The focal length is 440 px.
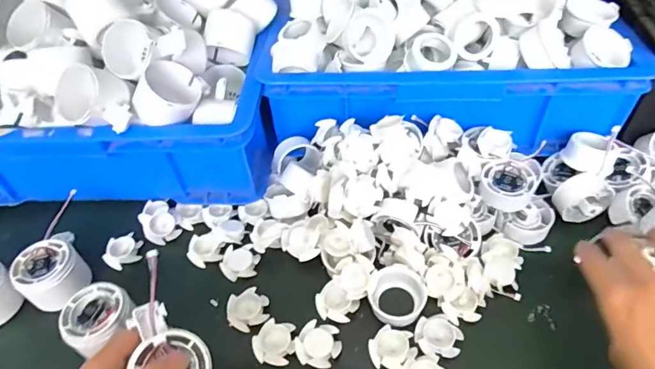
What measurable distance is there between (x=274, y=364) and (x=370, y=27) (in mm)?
364

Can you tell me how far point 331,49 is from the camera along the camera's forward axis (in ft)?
1.690

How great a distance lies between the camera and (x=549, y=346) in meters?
0.389

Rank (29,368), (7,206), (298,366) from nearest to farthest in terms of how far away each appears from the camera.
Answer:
(298,366) < (29,368) < (7,206)

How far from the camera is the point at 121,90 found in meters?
0.442

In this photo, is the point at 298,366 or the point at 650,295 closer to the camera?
the point at 650,295

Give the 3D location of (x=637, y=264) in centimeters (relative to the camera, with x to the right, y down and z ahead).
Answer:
(22.9, 5.9, 32.2)

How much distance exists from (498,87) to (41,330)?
0.536 meters

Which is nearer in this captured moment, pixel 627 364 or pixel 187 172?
pixel 627 364

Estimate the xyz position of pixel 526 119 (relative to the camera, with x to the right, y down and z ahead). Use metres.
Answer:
(0.225, -0.074, 0.493)

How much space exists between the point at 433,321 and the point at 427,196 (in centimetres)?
12.1

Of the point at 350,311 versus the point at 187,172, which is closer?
the point at 350,311

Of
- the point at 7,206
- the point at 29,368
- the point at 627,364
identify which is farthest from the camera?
the point at 7,206

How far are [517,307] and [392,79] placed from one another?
0.261 m

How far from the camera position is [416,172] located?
1.456 feet

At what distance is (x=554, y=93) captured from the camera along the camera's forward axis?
0.456 meters

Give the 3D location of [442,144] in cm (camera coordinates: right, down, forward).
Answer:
(12.6, -4.4, 47.9)

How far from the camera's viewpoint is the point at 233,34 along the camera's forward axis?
0.520m

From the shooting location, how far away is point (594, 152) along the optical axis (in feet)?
1.523

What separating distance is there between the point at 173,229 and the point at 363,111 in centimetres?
25.6

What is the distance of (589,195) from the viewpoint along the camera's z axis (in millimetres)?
451

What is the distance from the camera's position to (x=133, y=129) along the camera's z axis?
448 millimetres

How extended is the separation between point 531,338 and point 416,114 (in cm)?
25.6
